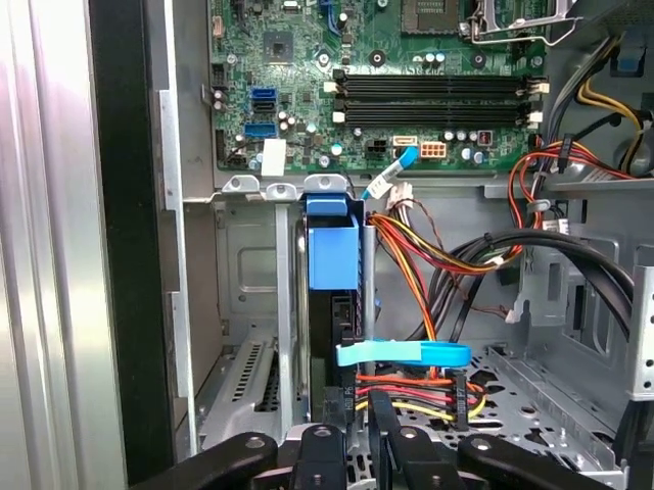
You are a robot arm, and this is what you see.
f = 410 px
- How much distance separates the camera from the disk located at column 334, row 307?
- From the lens, the disk located at column 334, row 307 is about 7.0in away.
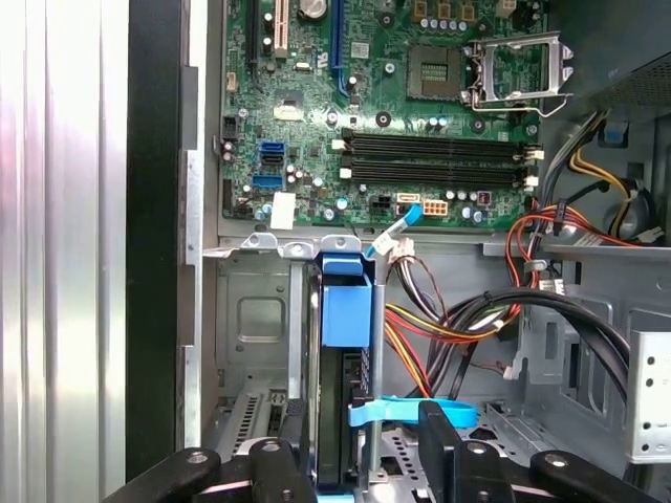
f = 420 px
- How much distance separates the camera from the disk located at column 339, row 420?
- From the lens, the disk located at column 339, row 420 is about 7.3in away.
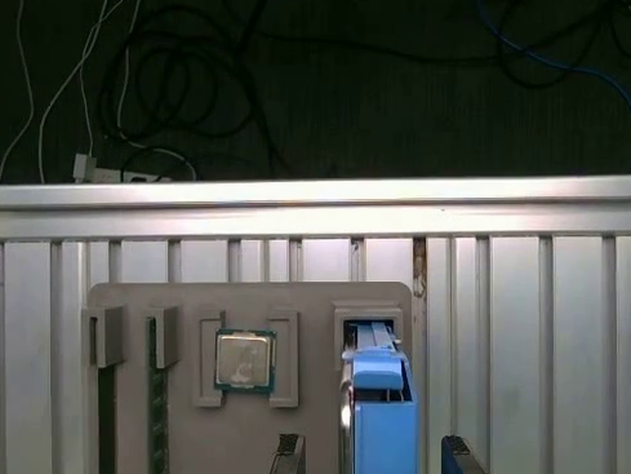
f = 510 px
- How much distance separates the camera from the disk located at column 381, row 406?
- From the lens, the disk located at column 381, row 406 is about 6.5in away.
